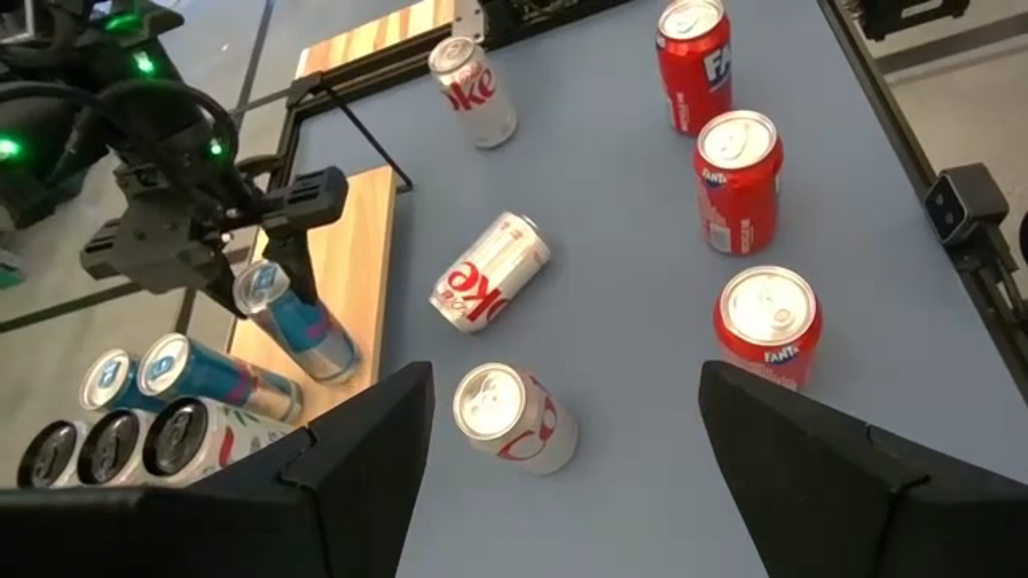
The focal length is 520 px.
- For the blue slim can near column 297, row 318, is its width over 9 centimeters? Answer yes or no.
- No
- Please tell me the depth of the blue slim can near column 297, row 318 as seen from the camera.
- Roughly 41.7 centimeters from the viewpoint.
